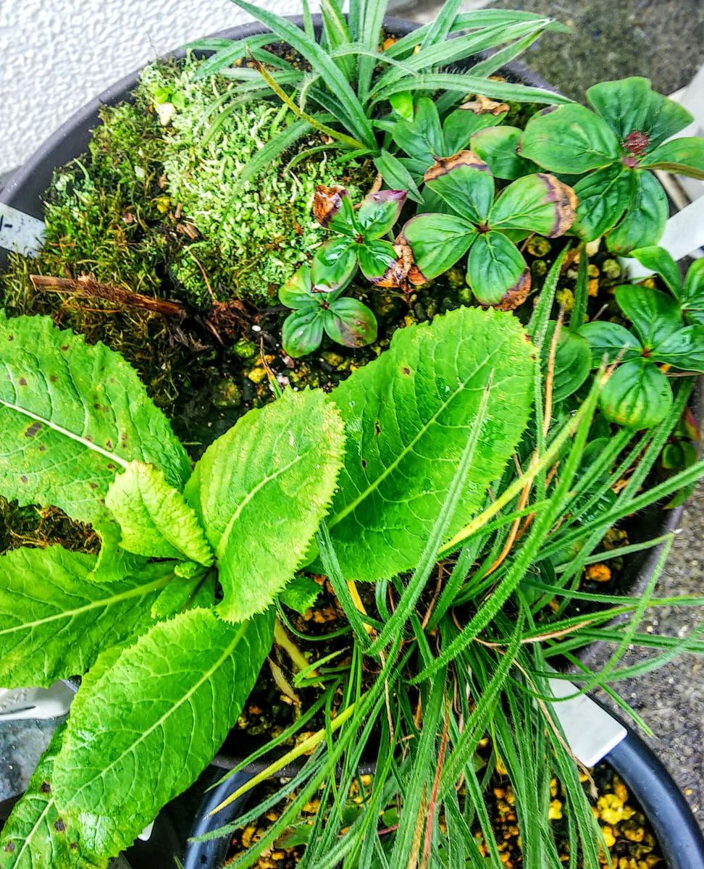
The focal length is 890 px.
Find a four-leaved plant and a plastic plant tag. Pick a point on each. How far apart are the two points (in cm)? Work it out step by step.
Four-leaved plant: at (485, 226), depth: about 29.3 cm
Plastic plant tag: at (585, 724), depth: about 31.9 cm
Offset in the image plane: about 17.6 cm
Depth offset = 31.9 - 29.3 = 2.6 cm
Total distance = sqrt(offset in the image plane^2 + depth offset^2) = sqrt(17.6^2 + 2.6^2) = 17.8 cm
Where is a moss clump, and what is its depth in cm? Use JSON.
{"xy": [246, 208], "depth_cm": 33.5}
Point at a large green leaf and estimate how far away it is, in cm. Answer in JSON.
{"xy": [424, 433], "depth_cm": 26.1}
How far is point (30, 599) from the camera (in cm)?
27.3
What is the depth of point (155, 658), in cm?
25.3
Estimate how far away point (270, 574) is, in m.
0.250
